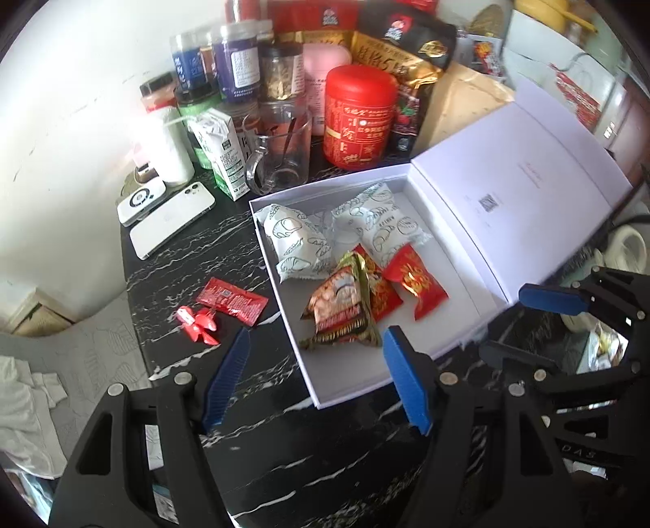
Which would the camera see as farther away: the red candy packet at [418, 280] or the white phone at [170, 223]?
I'd go with the white phone.

What's the camera depth reading for the red canister at [360, 118]? No need to be exact.
It's 11 inches away.

How far is the red sachet at [233, 300] beyond the brown-and-green cereal packet at [341, 308] as seen from the camera? No need to be exact.
By about 2 inches.

